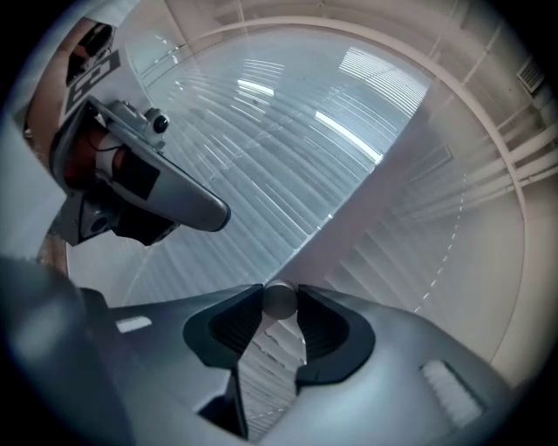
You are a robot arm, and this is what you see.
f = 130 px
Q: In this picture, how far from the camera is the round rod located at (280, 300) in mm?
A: about 105 millimetres
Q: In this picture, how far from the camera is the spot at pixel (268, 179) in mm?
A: about 166 millimetres
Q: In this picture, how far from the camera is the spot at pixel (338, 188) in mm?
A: about 156 millimetres
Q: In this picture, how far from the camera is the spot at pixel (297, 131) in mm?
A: about 178 millimetres
